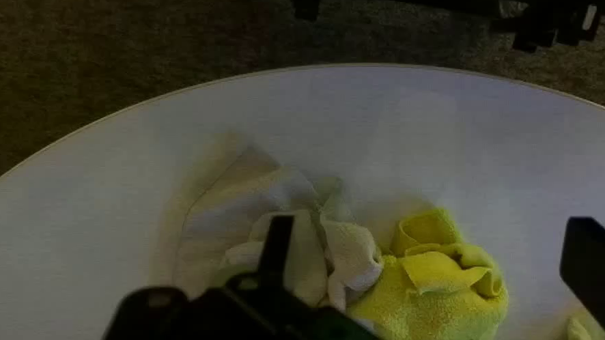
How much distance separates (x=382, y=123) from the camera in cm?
49.9

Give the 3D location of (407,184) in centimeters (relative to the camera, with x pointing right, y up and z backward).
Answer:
(10.8, -1.5, -51.0)

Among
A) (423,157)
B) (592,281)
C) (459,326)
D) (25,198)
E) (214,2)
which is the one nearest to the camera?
(592,281)

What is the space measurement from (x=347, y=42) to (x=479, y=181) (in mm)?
770

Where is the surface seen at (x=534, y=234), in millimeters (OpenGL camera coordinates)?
(242, -67, -508)

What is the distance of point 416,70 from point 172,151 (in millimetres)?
262

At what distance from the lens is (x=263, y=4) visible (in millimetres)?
1205

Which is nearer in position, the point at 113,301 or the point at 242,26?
the point at 113,301

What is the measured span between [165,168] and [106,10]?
88.6 centimetres

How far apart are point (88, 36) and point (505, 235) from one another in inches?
44.74

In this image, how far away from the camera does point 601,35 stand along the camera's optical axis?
116.5 centimetres

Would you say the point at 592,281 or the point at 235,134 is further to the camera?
the point at 235,134

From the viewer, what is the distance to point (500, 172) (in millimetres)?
497

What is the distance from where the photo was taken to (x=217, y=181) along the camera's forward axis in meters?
0.531

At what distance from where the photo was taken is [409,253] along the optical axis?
19.64 inches

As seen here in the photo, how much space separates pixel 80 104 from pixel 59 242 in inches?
33.13

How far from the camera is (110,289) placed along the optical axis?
0.574 metres

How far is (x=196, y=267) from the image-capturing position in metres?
0.556

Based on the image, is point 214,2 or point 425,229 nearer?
point 425,229

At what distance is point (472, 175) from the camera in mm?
500

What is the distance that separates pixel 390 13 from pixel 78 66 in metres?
0.786

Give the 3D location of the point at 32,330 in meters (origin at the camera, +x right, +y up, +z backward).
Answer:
(-0.306, -0.183, -0.597)

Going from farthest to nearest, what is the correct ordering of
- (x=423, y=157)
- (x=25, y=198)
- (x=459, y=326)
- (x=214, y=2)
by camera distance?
(x=214, y=2) → (x=25, y=198) → (x=423, y=157) → (x=459, y=326)
